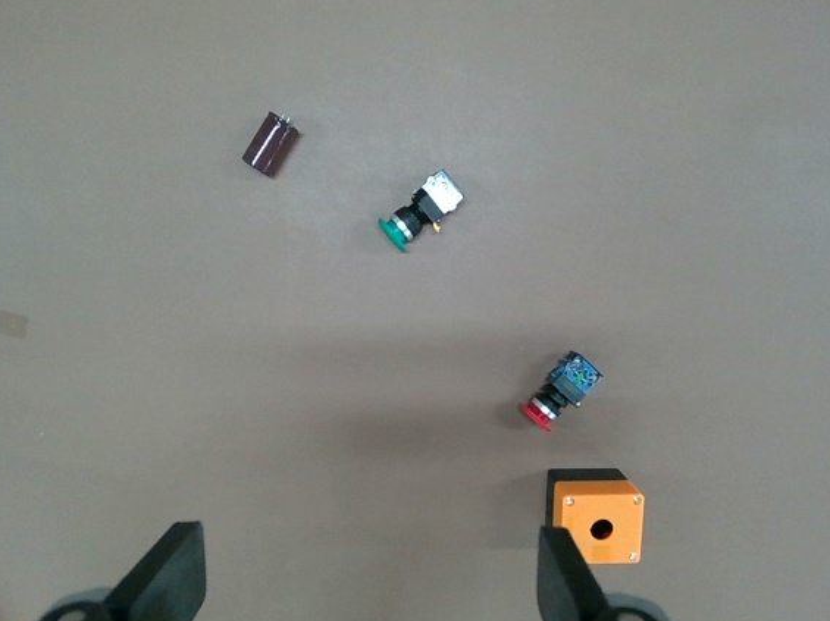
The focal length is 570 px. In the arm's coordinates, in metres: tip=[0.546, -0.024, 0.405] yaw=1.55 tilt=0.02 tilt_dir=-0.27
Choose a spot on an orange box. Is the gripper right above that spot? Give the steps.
Orange box: pixel (598, 518)
Going straight down, the gripper lands at: (400, 336)
Offset right in the picture ≈ 0.186 m
Offset up in the picture ≈ -0.167 m
Picture right, in the arm's axes = (cos(yaw), sin(yaw)) = (cos(1.55), sin(1.55)) = (0.021, 1.000)
Picture up, in the arm's axes = (-sin(yaw), cos(yaw)) = (-1.000, 0.021)
Move = offset right · picture right + offset up · picture up = 0.186 · (0.021, 1.000) + (-0.167) · (-1.000, 0.021) = (0.171, 0.182) m
New position = tip + move = (0.546, -0.024) + (0.171, 0.182) = (0.717, 0.158) m
Length of the move = √(0.171² + 0.182²) = 0.250 m
Lined up (within 0.02 m)? 0.250 ≥ 0.02, so no
